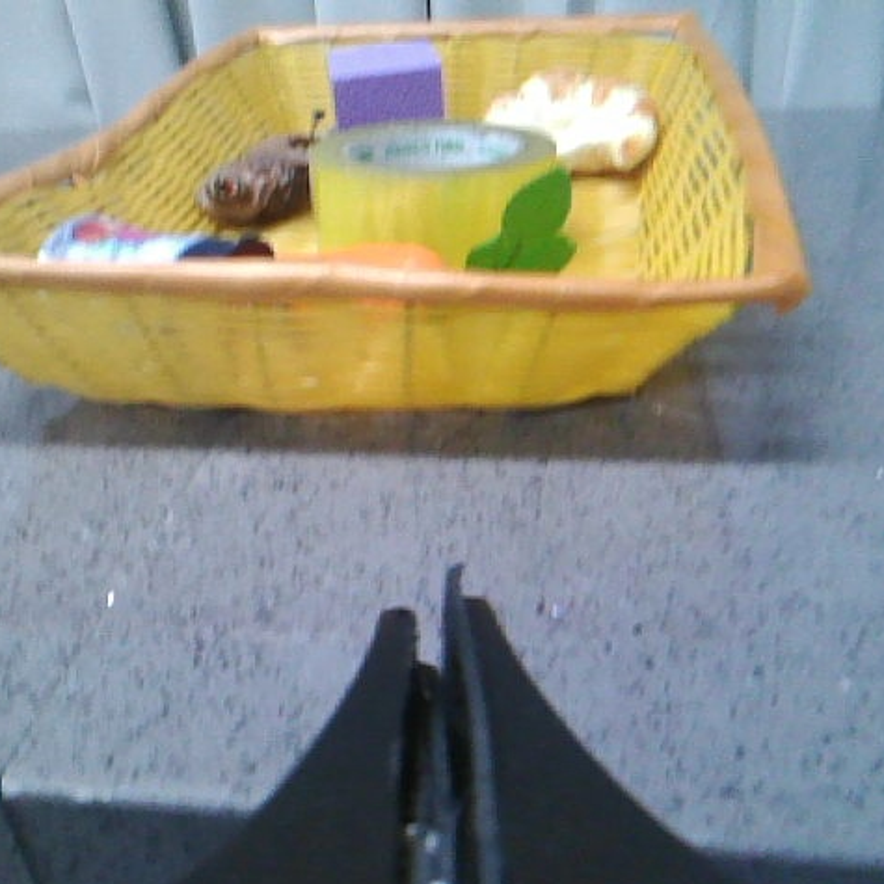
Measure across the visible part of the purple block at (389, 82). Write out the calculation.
Real size: about 5.8 cm
Edge pixels: (334, 89), (442, 77)
Size in pixels = sqrt((442 - 334)^2 + (89 - 77)^2) = 109 px
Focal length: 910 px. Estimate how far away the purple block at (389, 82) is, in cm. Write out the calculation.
Depth = focal length * real size / size in pixels = 910 * 5.8 / 109 = 48.4 cm
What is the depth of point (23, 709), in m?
0.210
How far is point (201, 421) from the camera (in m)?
0.321
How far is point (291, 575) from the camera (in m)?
0.246
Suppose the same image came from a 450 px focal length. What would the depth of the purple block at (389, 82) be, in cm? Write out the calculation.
Depth = focal length * real size / size in pixels = 450 * 5.8 / 109 = 23.9 cm
